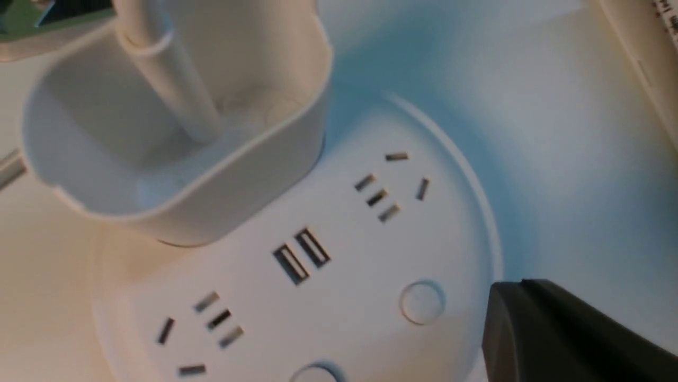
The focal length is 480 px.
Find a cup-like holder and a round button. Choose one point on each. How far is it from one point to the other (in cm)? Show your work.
Cup-like holder: at (175, 133), depth ~ 14.6 cm
Round button: at (421, 302), depth ~ 13.9 cm
Offset across the image ~ 8.9 cm
Depth offset = 14.6 - 13.9 = 0.7 cm
Total distance = sqrt(offset across the image**2 + depth offset**2) = sqrt(8.9**2 + 0.7**2) = 8.9 cm
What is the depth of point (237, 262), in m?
0.138
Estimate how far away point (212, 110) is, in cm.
13.7
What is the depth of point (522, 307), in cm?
9.8
